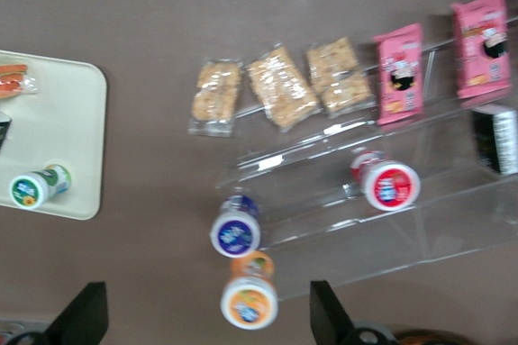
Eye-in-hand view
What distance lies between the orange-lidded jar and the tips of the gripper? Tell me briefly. I'd put it at 22.0 centimeters.
